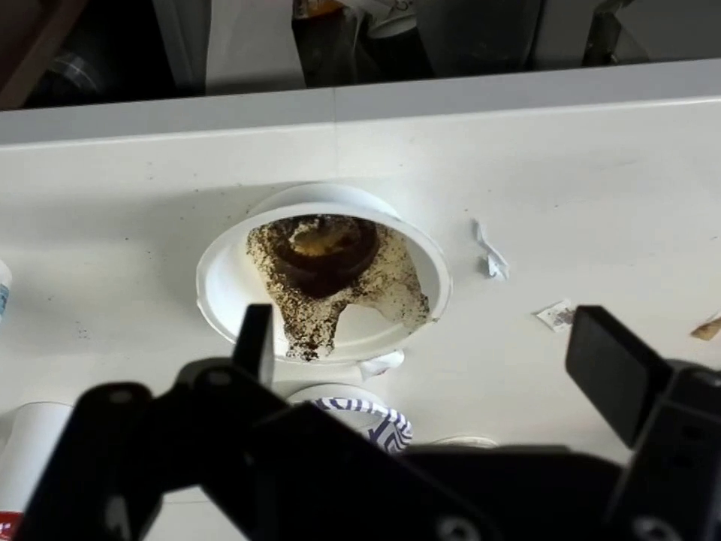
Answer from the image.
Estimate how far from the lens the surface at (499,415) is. 58.0 cm
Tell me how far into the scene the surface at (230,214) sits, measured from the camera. 34.9 cm
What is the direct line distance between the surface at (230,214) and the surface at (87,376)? 25.6 cm
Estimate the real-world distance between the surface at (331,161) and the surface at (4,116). 19.9 cm
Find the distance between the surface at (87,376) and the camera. 48.9 cm
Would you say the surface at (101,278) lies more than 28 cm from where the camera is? yes
